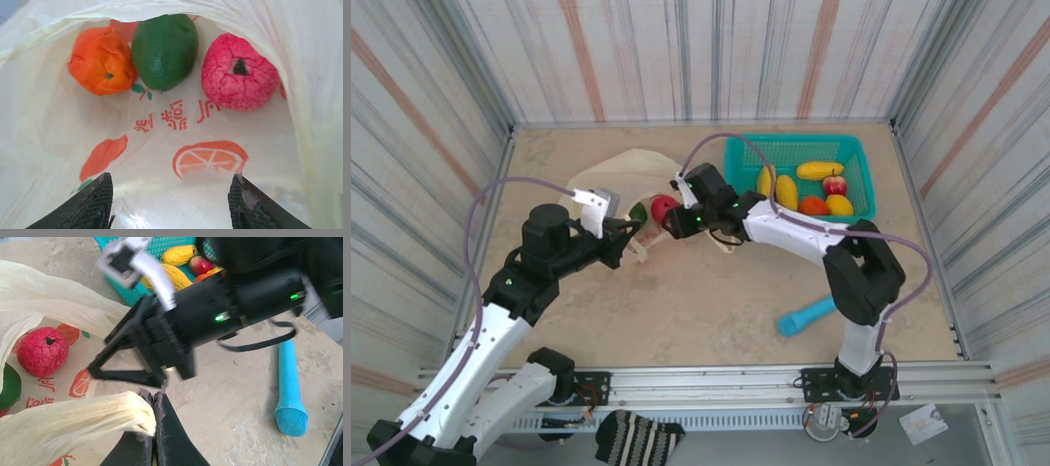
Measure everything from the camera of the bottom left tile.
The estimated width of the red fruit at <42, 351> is 0.067 m.
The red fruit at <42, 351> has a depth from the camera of 0.308 m.
